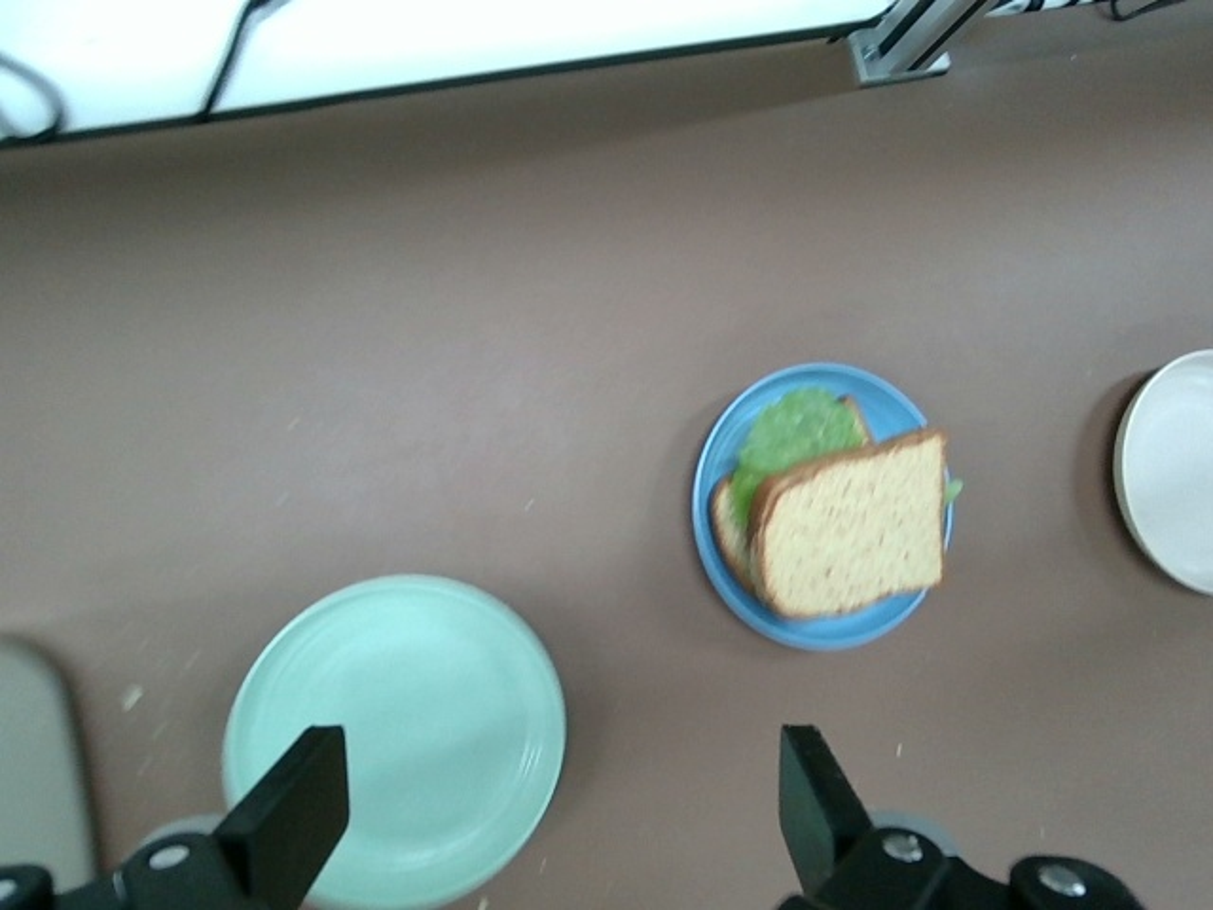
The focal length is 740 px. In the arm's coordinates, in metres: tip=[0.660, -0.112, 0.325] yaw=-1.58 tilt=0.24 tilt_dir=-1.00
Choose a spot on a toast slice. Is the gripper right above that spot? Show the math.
Toast slice: at (848, 526)
Going straight down, the gripper lands at: (501, 578)
Gap right in the picture ≈ 0.222 m
Gap up in the picture ≈ 0.031 m
Picture right, in the arm's axes = (cos(yaw), sin(yaw)) = (cos(-1.58), sin(-1.58)) = (-0.009, -1.000)
Picture up, in the arm's axes = (-sin(yaw), cos(yaw)) = (1.000, -0.009)
Move = gap right * picture right + gap up * picture up = 0.222 * (-0.009, -1.000) + 0.031 * (1.000, -0.009) = (0.029, -0.222) m
New position = tip + move = (0.660, -0.112) + (0.029, -0.222) = (0.689, -0.334) m
Length of the move = sqrt(0.029^2 + (-0.222)^2) = 0.224 m
Lined up (within 0.02 m)? 0.224 >= 0.02, so no
